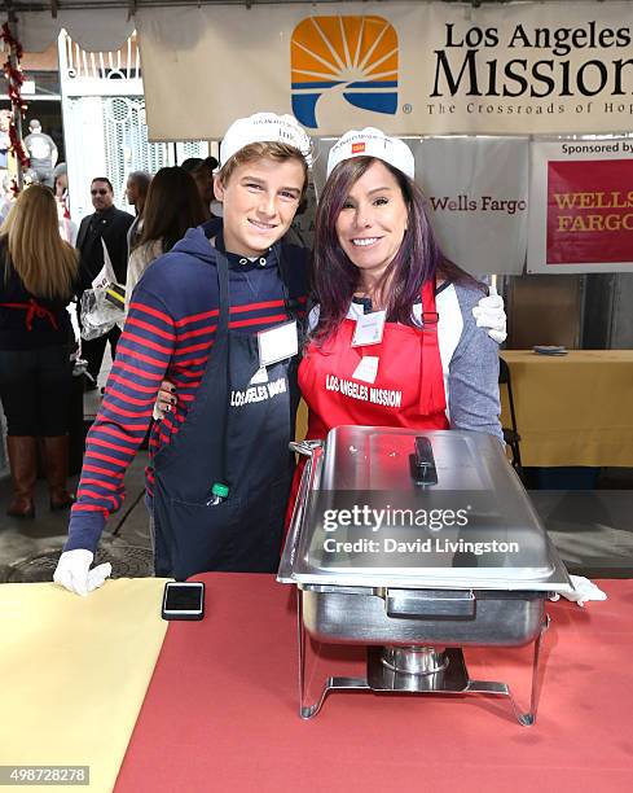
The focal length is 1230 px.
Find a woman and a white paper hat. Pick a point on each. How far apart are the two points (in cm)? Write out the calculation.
Woman: at (395, 284), depth ~ 238.2 cm
White paper hat: at (264, 134), depth ~ 232.1 cm
Difference in the image plane ~ 37.6 cm
Depth difference = 238.2 - 232.1 = 6.1 cm
Total distance = sqrt(difference in the image plane**2 + depth difference**2) = sqrt(37.6**2 + 6.1**2) = 38.1 cm
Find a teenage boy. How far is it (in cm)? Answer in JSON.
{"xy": [214, 377], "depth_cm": 238.8}
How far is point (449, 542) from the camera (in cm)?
171.6
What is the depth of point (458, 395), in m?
2.332
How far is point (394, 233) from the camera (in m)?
2.357
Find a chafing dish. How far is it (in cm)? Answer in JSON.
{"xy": [417, 556], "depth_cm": 170.7}
